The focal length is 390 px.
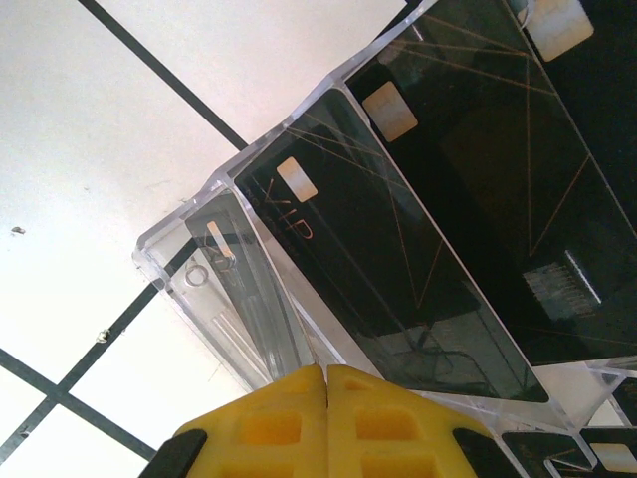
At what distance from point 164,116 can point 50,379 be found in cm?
9.3

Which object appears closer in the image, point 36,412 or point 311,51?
point 36,412

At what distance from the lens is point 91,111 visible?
12.7 cm

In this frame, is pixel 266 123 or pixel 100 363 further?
pixel 266 123

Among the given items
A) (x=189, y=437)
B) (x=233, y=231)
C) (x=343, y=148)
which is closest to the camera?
(x=189, y=437)

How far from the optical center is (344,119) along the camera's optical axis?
82 mm

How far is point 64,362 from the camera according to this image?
0.122 metres

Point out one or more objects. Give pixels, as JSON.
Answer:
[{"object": "clear plastic rack", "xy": [189, 264]}]

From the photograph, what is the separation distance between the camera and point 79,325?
0.124 meters

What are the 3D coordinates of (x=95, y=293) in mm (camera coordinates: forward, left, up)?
(126, 72, -16)

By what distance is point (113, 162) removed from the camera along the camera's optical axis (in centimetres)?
12.9

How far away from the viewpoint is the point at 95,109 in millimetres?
128

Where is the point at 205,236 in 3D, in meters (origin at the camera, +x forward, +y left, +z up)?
(0.128, 0.037, 0.002)

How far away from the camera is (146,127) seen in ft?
0.435

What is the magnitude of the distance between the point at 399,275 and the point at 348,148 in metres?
0.032

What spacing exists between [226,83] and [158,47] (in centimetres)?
2.5

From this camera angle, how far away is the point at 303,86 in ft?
0.497

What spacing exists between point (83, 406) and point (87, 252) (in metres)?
0.049
